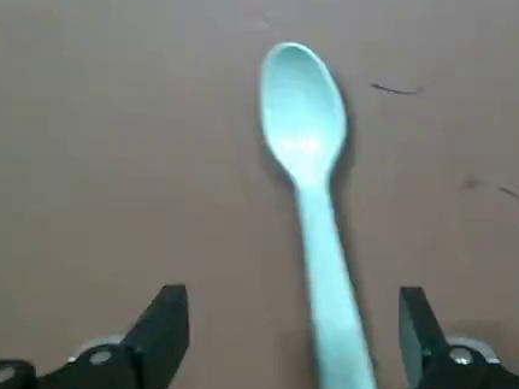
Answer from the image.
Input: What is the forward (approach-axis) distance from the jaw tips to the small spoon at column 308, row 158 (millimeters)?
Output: 37 mm from the fingertips.
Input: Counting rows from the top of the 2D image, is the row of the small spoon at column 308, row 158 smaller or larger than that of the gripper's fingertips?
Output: The row number is smaller for the small spoon at column 308, row 158.
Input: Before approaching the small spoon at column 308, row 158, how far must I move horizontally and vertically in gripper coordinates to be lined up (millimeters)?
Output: You'd move 3 mm to the right and 42 mm up.
